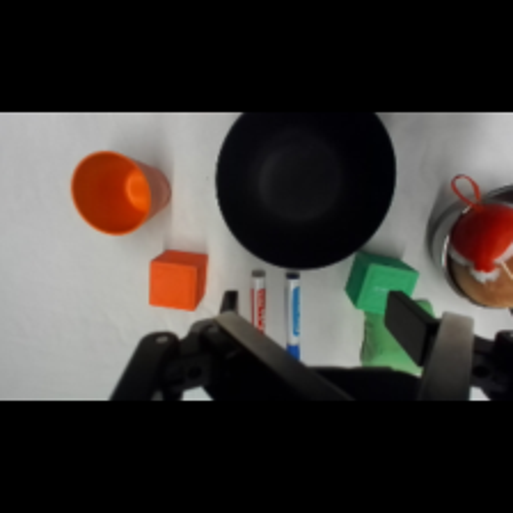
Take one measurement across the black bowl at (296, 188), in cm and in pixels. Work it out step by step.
Actual size: about 16.8 cm
Edges: (218, 191), (392, 191)
Size in pixels = 392 - 218 = 174 px
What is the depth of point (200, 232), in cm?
34.5
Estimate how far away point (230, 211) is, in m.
0.29
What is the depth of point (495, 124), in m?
0.29
